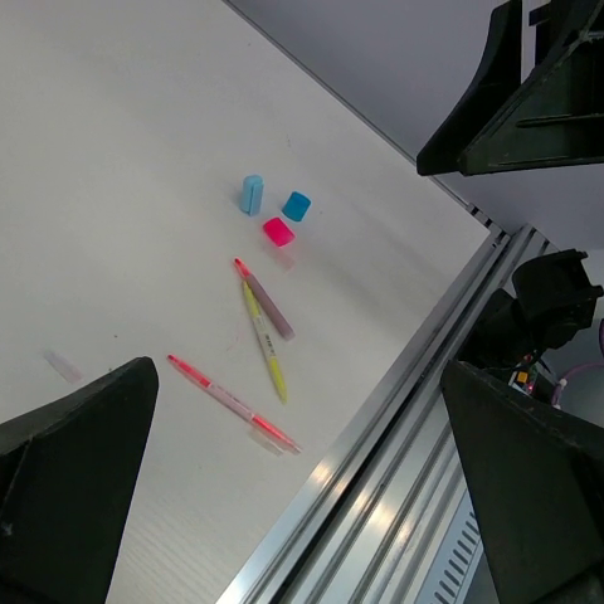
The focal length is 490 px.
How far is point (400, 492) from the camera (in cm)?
46.3
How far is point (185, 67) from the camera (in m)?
0.675
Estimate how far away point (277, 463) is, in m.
0.427
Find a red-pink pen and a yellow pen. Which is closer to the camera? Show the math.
Red-pink pen: at (222, 395), depth ~ 43.3 cm
Yellow pen: at (266, 345), depth ~ 48.5 cm
Comparison: 43.3 < 48.5
Answer: red-pink pen
